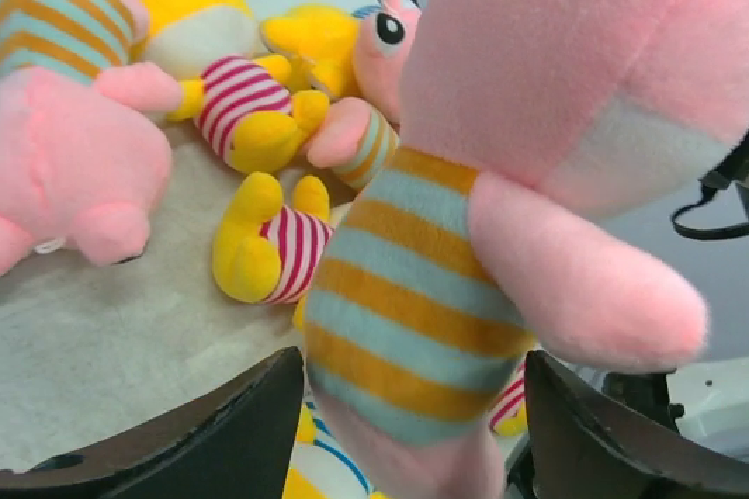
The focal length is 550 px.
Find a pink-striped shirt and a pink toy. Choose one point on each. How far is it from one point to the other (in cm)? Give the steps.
Pink-striped shirt: pixel (238, 86), depth ≈ 42.7 cm
Pink toy: pixel (579, 85), depth ≈ 11.3 cm
Difference across the image ≈ 21.8 cm
Depth difference = 42.7 - 11.3 = 31.4 cm
Straight-line distance = sqrt(difference across the image^2 + depth difference^2) = sqrt(21.8^2 + 31.4^2) = 38.2 cm
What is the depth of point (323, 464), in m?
0.33
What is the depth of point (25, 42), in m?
0.30
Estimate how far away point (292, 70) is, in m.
0.51
